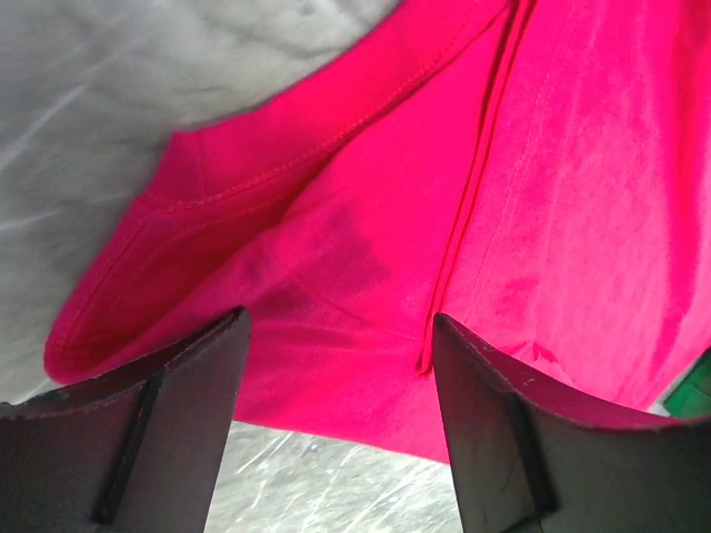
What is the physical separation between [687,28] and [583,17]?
0.249 ft

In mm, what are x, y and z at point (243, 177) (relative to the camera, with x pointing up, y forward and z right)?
(27, 125, -32)

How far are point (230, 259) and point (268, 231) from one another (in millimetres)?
15

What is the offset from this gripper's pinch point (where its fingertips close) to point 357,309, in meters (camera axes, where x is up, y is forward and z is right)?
(0.002, 0.025, 0.007)

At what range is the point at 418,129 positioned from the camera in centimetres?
15.0

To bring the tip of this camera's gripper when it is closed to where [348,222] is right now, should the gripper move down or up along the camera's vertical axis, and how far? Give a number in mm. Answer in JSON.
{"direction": "up", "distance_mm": 34}

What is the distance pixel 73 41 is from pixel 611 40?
194 mm

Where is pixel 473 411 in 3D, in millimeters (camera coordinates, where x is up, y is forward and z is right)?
(-32, 97, 27)

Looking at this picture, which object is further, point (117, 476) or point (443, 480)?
point (443, 480)

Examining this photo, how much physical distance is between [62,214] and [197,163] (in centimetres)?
3.5

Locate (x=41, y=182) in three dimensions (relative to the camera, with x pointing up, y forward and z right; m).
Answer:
(0.020, 0.101, -0.074)

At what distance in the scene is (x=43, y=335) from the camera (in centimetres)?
12.0

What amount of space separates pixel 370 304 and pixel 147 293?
0.275ft

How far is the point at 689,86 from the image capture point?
221 millimetres

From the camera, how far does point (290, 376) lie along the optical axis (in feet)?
0.576

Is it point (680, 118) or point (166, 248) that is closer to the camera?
point (166, 248)

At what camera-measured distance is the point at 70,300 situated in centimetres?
11.8

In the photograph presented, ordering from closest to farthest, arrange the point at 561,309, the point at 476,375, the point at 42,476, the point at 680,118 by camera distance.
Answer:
1. the point at 42,476
2. the point at 476,375
3. the point at 680,118
4. the point at 561,309

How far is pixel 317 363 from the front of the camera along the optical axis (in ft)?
0.587

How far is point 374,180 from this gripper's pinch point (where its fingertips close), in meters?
0.051

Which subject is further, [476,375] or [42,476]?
[476,375]

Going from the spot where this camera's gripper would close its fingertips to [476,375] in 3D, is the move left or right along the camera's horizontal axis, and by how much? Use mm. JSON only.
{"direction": "right", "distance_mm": 33}

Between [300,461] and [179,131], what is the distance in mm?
170

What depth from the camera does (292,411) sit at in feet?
0.619

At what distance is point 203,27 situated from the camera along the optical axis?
0.336 ft

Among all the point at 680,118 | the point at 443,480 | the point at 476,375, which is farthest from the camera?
the point at 443,480

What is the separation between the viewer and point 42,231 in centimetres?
10.7
